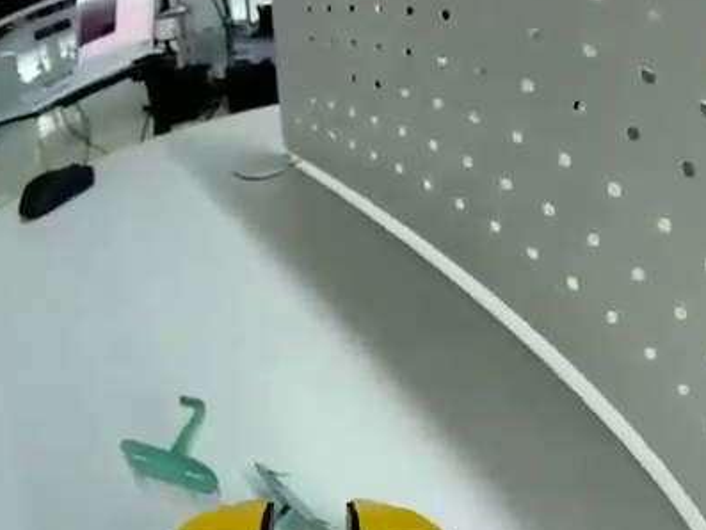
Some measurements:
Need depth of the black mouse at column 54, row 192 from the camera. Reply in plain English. Looking through the camera, the black mouse at column 54, row 192 is about 30.6 cm away.
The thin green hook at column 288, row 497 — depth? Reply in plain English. In camera coordinates, the thin green hook at column 288, row 497 has a depth of 11.2 cm.
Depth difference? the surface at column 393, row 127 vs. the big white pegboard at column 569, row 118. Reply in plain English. The extra depth of the surface at column 393, row 127 over the big white pegboard at column 569, row 118 is 9.4 cm.
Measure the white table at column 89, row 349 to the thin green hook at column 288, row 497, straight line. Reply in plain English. The distance of the white table at column 89, row 349 from the thin green hook at column 288, row 497 is about 14.5 cm.
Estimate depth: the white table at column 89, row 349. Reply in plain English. The z-distance from the camera to the white table at column 89, row 349 is 17.1 cm.
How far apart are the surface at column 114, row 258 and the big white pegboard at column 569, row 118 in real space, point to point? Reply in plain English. A straight line from the surface at column 114, row 258 to the big white pegboard at column 569, row 118 would be 29.0 cm long.
